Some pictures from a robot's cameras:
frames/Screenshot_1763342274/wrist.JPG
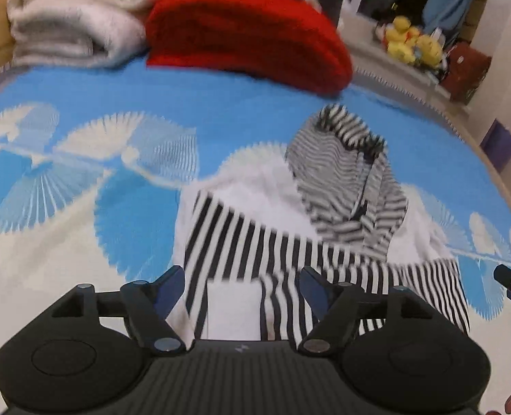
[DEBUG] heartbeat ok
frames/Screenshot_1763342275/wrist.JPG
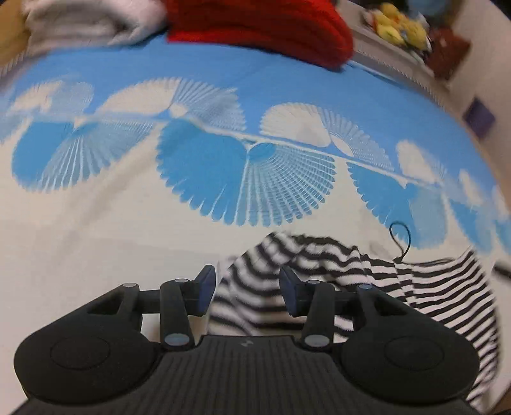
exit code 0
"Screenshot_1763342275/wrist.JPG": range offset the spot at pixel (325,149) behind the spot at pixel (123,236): 5.9 inches
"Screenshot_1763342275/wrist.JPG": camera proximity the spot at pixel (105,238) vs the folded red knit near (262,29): the spot at pixel (105,238)
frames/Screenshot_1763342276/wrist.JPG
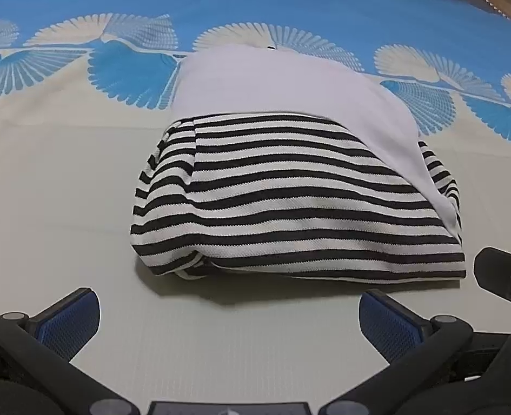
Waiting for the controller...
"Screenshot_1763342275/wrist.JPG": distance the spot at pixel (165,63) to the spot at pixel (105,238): 16.9 inches
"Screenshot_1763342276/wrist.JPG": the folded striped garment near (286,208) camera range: 11.4 inches
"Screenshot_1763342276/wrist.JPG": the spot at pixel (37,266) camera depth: 11.9 inches
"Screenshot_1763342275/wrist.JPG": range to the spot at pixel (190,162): 11.1 inches
